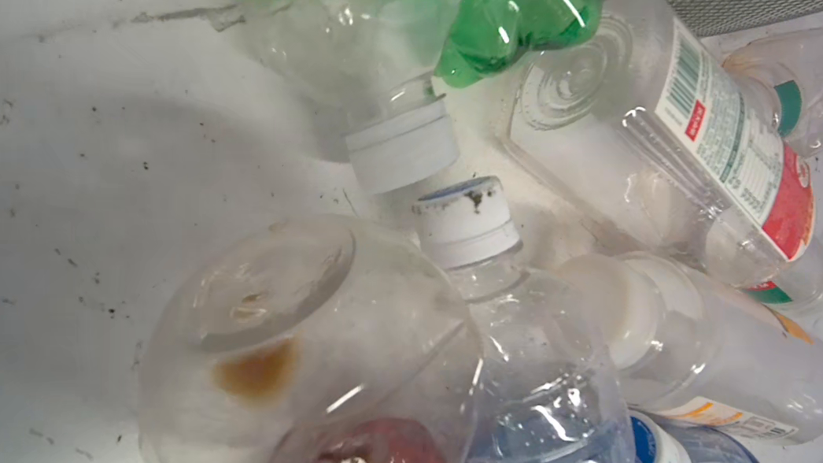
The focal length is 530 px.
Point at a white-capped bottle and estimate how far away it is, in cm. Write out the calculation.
Location: (716, 361)
Endpoints: (671, 418), (718, 282)
Size in the image = √((718 - 671)² + (418 - 282)²) = 144 px
True size ≈ 5.2 cm
Depth = focal length × true size / size in the image = 530 × 5.2 / 144 = 19.1 cm
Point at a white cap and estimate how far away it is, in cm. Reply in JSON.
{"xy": [464, 217], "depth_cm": 16.2}
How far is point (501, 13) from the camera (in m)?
0.164
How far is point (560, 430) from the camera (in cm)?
15.2
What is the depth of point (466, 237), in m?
0.163
